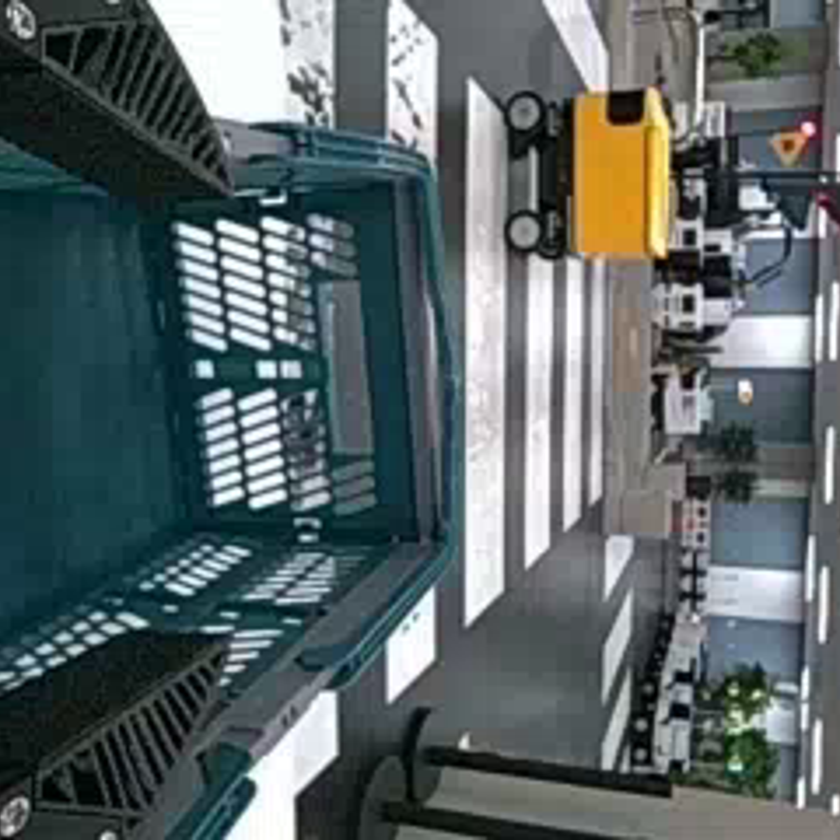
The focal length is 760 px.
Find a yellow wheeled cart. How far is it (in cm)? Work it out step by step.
Pixel: (593, 134)
Opposite edges: (588, 96), (588, 253)
Apparent size = 253 - 96 = 157 px
Actual size ≈ 69.0 cm
Depth = focal length × actual size / apparent size = 760 × 69.0 / 157 = 334.0 cm
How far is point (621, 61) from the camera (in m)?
6.089
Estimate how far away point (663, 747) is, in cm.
858.2
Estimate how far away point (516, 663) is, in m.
3.946
